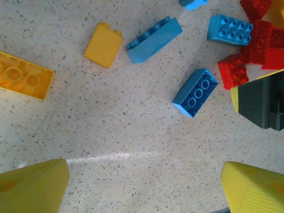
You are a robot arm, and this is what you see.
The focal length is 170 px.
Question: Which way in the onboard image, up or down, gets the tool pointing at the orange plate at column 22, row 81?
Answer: up

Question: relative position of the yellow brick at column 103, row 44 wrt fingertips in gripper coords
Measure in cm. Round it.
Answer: left: 5 cm, up: 5 cm, forward: 13 cm

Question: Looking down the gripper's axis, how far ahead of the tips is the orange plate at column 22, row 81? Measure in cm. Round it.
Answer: about 9 cm

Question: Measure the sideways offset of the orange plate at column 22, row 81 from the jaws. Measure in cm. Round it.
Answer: left: 12 cm

